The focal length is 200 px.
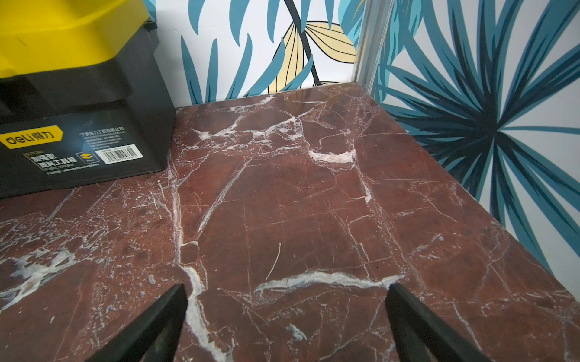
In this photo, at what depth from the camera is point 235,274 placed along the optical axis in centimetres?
18.6

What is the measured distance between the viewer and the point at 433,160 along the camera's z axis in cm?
27.0

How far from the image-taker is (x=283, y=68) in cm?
41.7

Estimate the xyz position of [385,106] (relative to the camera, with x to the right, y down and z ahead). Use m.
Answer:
(0.208, -0.138, 0.421)

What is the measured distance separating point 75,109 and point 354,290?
0.296 m

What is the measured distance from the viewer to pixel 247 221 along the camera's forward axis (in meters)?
0.220

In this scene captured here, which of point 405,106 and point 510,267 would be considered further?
point 405,106

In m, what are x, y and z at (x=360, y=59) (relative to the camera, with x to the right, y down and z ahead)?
(0.158, -0.231, 0.424)

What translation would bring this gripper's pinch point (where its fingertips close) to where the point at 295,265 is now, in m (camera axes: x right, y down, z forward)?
(0.010, 0.025, 0.094)

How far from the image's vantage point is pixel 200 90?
40.9 cm

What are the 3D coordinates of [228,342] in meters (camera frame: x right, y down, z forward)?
(-0.043, 0.116, 0.154)

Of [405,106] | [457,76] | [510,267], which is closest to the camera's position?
[510,267]

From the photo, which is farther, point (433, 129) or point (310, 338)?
point (433, 129)

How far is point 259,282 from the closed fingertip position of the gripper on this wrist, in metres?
0.096

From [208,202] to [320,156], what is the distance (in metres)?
0.155

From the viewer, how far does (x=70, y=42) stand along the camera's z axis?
151mm

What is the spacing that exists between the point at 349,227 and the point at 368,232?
0.76 inches

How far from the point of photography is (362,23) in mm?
393

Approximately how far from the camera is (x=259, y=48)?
0.384m

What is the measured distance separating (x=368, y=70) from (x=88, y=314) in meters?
0.531

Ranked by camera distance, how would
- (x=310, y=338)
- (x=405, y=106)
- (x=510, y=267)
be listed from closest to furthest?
1. (x=310, y=338)
2. (x=510, y=267)
3. (x=405, y=106)

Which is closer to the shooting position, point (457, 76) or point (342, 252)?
point (342, 252)

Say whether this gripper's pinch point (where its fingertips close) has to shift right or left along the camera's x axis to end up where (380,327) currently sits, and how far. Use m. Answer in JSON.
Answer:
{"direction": "right", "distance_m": 0.074}

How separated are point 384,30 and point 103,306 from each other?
0.534 metres

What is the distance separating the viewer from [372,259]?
19.1 centimetres

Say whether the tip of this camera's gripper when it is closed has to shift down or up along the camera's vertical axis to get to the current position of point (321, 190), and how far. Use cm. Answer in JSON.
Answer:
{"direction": "up", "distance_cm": 3.7}

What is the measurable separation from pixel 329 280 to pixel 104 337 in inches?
7.22
